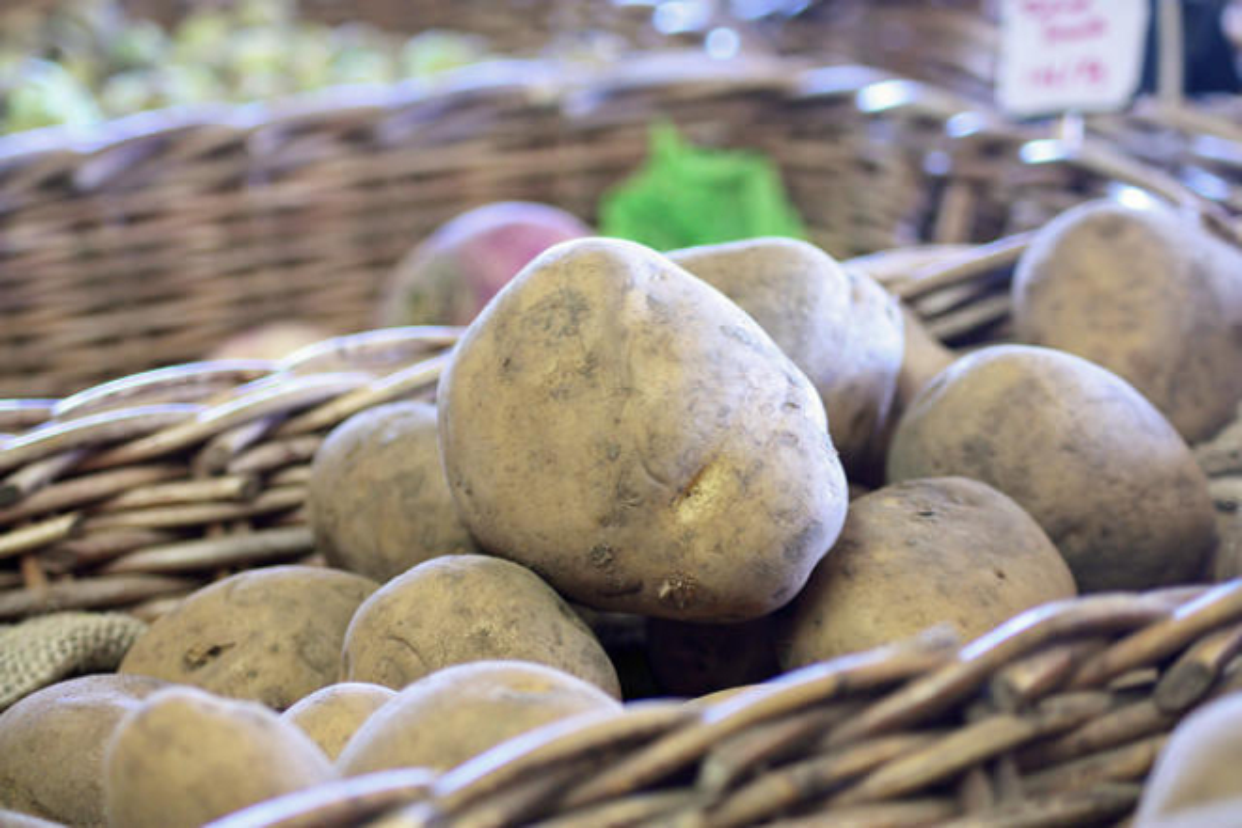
the camera and the blurred fruit @ x=473, y=262 more than 50 cm apart?
Options: Yes | No

Yes

Check which of the surface at x=710, y=337 and the surface at x=108, y=326 is farther from the camera.
Options: the surface at x=710, y=337 | the surface at x=108, y=326

the surface at x=108, y=326

Looking at this photo, is the potato @ x=638, y=439 or the surface at x=702, y=170 farther from where the picture was taken?
Options: the surface at x=702, y=170 | the potato @ x=638, y=439

the surface at x=702, y=170

Along the viewing direction, how far away is the surface at x=542, y=108?
Options: 83 cm | 42 cm | 162 cm

83 cm

Measure the blurred fruit @ x=473, y=262 to the surface at x=108, y=326, straight line.
Options: 38 cm | 17 cm

17 cm

If you stretched a string from the potato @ x=638, y=439 straight to the surface at x=702, y=170, how long would it be?
Options: 38 cm | 23 cm

38 cm

